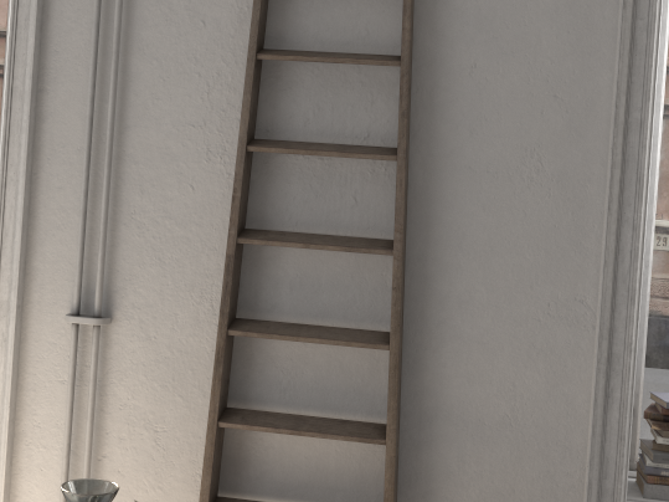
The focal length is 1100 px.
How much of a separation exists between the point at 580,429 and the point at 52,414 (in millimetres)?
1514

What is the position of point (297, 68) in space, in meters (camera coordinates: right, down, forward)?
(-0.11, -0.52, 3.10)

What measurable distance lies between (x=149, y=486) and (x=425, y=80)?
1.41 m

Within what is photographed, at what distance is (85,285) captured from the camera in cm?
323

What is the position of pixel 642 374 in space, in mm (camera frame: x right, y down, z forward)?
(961, 384, 3484)

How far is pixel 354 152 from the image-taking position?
2.99 meters

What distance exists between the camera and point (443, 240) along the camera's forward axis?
10.0ft

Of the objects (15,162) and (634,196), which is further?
(15,162)

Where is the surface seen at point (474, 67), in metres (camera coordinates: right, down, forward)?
(0.39, -0.51, 3.03)

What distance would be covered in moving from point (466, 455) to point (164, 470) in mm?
868

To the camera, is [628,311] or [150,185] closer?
[628,311]

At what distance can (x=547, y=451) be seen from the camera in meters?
3.05

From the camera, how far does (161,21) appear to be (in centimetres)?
315

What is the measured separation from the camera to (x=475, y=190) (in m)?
3.04

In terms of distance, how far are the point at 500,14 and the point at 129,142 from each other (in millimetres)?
1120

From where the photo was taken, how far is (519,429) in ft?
10.0

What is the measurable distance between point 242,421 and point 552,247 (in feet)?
3.21

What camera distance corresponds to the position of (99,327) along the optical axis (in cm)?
319

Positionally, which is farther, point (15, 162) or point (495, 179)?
point (15, 162)

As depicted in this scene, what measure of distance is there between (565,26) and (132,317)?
148cm

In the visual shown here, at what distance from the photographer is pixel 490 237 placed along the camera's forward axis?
120 inches
